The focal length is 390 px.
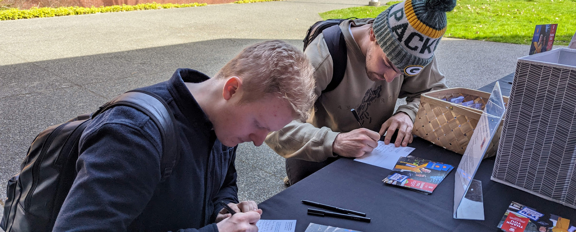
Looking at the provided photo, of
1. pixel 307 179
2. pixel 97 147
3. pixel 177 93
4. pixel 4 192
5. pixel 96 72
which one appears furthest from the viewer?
pixel 96 72

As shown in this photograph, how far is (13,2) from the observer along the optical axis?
10.5 m

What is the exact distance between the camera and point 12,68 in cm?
546

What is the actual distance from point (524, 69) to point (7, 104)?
15.7ft

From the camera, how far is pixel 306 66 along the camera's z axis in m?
1.21

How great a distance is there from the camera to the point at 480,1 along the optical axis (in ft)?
40.3

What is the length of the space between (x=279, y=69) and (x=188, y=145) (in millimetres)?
339

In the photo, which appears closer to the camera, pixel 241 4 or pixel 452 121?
pixel 452 121

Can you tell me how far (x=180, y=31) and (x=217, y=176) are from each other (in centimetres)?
799

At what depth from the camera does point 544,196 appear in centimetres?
132

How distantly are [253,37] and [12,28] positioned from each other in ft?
17.0

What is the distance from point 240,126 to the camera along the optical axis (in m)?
1.16

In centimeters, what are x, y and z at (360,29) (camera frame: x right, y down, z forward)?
(36, -44, 196)

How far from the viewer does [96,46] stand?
6973 mm

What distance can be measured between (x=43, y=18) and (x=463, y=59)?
9.77 metres

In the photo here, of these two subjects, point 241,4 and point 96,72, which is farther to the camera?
point 241,4

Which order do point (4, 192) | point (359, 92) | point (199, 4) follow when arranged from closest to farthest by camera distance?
point (359, 92), point (4, 192), point (199, 4)

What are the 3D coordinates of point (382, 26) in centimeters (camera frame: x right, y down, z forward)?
(42, -39, 172)

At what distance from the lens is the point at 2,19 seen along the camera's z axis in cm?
932

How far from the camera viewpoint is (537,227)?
1.14 m

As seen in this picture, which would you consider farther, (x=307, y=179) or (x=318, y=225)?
(x=307, y=179)

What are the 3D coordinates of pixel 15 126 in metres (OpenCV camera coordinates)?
(-2.59, 0.10, 3.69)

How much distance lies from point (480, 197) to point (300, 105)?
0.70 metres
